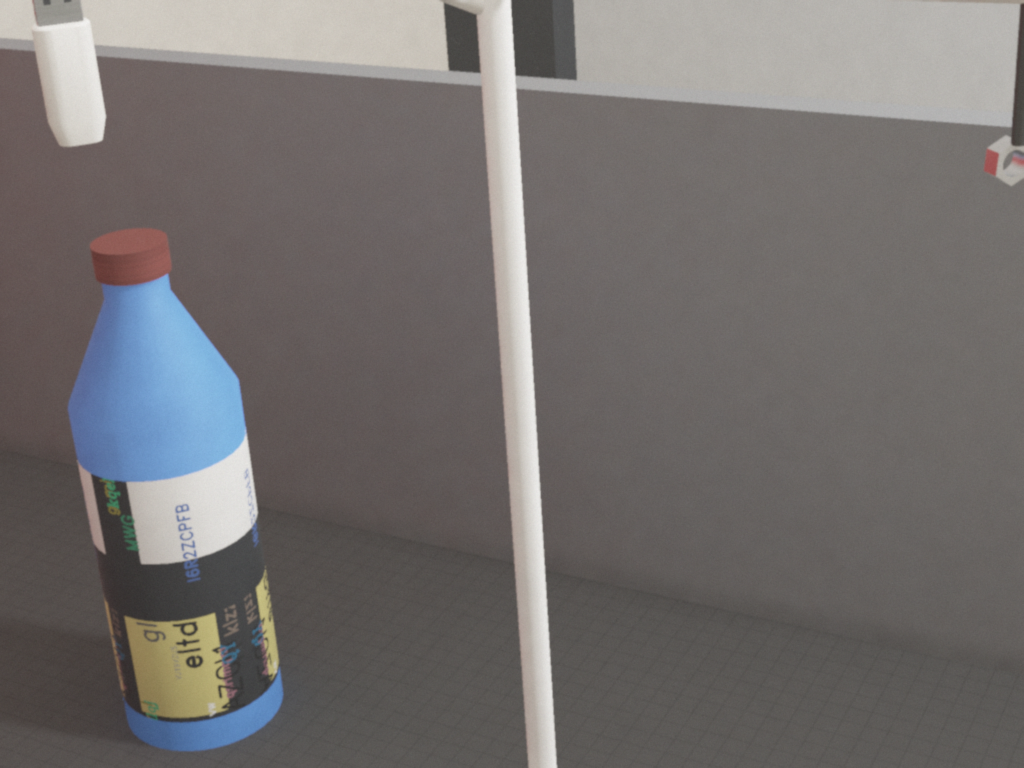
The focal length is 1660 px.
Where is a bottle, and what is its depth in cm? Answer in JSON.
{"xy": [172, 510], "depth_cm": 66.6}
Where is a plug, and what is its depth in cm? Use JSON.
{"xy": [68, 72], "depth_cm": 43.8}
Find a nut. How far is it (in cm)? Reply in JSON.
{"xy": [997, 159], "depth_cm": 38.9}
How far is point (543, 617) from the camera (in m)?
0.56
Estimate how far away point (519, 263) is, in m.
0.51
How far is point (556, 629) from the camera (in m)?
0.78
